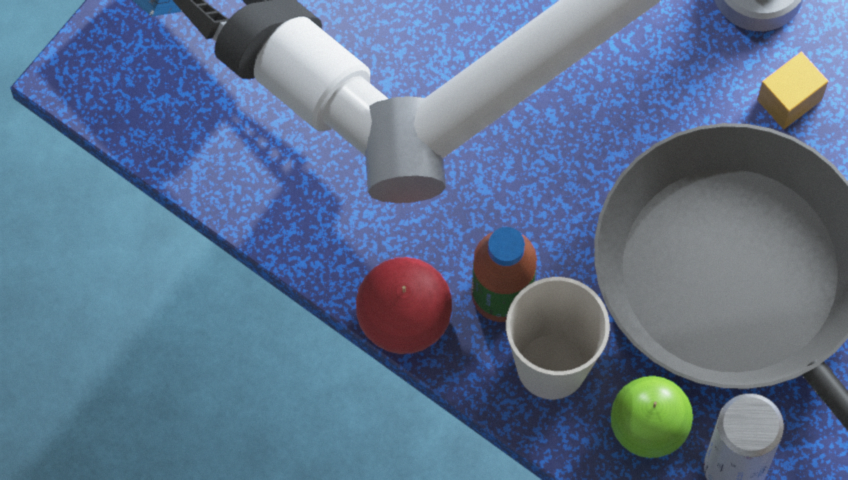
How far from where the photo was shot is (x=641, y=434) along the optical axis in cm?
262.7

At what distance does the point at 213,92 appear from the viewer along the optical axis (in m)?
2.787

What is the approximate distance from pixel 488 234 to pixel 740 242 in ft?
0.781

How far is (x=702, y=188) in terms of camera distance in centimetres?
275.6

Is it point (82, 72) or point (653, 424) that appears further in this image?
point (82, 72)

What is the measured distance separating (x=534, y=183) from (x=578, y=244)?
0.222 ft

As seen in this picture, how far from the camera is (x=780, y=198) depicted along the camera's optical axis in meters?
2.753

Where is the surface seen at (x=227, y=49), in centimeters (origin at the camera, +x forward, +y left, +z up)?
(258.0, 16.0, 15.5)

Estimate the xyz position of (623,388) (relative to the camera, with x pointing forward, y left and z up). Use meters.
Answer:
(2.655, -0.168, -0.125)

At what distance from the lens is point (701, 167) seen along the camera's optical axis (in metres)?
2.758

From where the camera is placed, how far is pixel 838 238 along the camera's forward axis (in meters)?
2.732

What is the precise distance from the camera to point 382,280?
2.654 meters

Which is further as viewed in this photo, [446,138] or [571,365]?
[571,365]

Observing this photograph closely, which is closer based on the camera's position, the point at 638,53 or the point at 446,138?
the point at 446,138

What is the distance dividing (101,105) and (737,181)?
0.562 meters

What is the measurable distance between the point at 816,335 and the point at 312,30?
0.512m

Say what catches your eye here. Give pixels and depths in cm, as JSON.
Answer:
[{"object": "cup", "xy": [556, 335], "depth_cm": 270.9}, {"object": "bottle", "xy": [501, 271], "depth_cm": 262.2}]

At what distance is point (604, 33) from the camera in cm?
251.1
